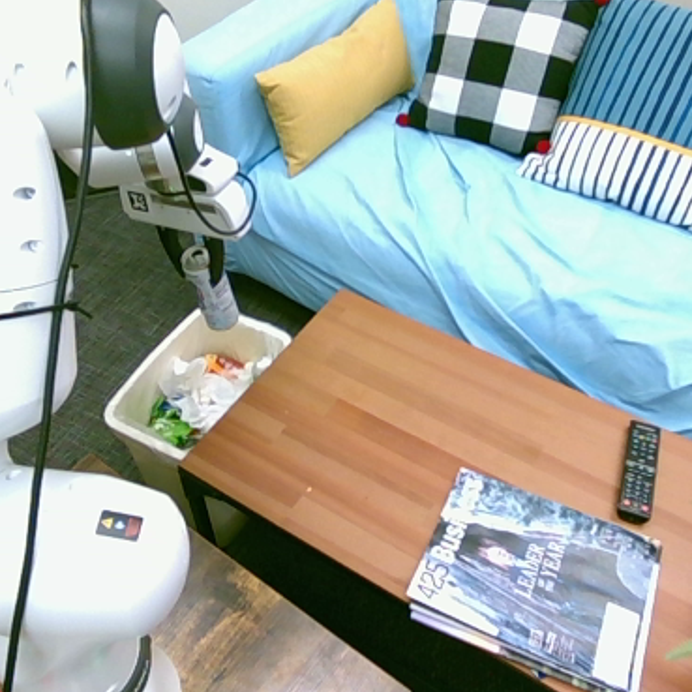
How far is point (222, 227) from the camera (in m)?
1.01
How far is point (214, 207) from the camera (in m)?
1.00
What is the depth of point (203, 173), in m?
0.96
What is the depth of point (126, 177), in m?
0.87
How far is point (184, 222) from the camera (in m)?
1.04
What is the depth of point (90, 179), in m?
0.86
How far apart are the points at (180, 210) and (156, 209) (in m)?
0.04
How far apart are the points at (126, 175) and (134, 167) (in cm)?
1.6
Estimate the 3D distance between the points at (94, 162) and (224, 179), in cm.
18.2
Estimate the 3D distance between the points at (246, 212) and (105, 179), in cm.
21.3
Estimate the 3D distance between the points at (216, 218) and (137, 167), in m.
0.17
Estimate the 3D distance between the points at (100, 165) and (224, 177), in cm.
17.5
